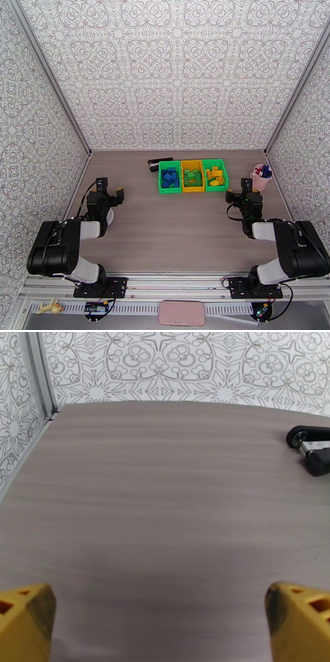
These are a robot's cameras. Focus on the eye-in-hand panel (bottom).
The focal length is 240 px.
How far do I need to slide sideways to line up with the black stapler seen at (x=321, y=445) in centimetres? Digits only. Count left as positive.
-23
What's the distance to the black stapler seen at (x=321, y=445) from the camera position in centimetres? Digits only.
27
